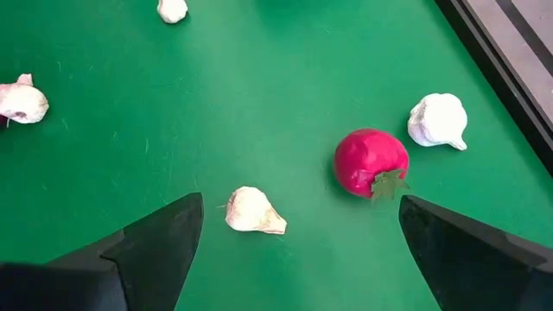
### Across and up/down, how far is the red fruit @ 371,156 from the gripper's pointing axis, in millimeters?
right by 73 and down by 31

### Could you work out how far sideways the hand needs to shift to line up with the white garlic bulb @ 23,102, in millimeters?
left by 285

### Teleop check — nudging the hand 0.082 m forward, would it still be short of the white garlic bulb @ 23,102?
Yes

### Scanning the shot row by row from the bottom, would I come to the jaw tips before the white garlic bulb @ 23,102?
Yes

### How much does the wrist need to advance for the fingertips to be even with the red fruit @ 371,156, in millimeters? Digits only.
137

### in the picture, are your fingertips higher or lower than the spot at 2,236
Higher

